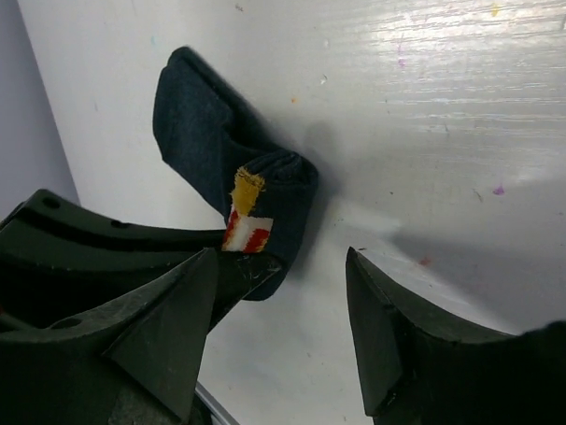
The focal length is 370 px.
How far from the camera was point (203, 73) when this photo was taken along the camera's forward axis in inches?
8.55

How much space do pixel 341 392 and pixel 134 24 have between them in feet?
0.953

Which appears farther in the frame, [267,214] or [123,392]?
[267,214]

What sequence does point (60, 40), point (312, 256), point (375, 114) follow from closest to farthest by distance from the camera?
point (375, 114) < point (312, 256) < point (60, 40)

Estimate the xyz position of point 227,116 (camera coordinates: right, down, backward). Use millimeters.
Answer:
(-30, -52, -200)

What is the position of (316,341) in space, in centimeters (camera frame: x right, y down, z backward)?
(2.0, 7.8, -22.0)

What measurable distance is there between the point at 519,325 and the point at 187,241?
5.80 inches

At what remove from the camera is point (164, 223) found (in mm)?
348

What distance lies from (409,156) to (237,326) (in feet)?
0.704

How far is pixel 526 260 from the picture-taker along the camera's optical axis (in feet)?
0.378

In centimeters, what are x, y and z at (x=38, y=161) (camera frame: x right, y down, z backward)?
(-39.0, -8.2, -59.1)

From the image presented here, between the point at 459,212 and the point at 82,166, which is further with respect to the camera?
the point at 82,166

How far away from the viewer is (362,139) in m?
0.149

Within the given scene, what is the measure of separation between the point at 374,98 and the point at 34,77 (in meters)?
0.613

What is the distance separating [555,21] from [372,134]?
0.066 m

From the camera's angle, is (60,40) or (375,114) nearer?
(375,114)

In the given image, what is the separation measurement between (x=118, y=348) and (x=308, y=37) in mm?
137

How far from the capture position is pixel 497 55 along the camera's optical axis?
0.104 metres

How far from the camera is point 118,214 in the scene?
1.519 ft

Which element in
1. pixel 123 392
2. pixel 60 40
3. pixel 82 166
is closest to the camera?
pixel 123 392

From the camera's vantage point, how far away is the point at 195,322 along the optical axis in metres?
0.117

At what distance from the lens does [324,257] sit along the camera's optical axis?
7.47 inches

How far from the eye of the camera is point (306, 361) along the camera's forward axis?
23.4cm
